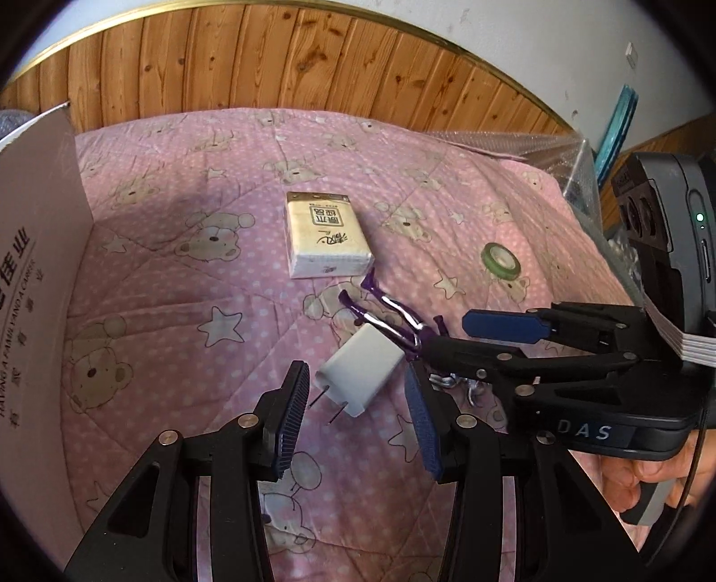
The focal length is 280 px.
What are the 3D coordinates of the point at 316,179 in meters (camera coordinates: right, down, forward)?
(-0.039, -0.122, 0.269)

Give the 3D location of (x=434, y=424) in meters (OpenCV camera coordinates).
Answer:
(0.025, 0.039, 0.076)

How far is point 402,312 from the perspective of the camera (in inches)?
7.32

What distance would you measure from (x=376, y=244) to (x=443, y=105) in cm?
47.1

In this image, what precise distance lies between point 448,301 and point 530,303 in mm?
109

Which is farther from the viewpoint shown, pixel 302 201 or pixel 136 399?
pixel 302 201

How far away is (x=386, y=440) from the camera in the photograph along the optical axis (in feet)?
0.434

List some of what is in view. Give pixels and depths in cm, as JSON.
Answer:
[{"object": "white charger plug", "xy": [358, 374], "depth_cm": 13.3}]

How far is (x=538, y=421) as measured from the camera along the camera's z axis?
0.071m

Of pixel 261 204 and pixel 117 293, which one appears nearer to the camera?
pixel 117 293

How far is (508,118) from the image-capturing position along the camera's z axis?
19.91 inches

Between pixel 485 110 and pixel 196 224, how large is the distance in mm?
646

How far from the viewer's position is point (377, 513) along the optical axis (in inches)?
4.18

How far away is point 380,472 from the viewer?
0.395ft

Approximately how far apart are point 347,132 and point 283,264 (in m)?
0.321

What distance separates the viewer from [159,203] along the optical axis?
0.193 meters

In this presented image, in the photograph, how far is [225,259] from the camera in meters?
0.178
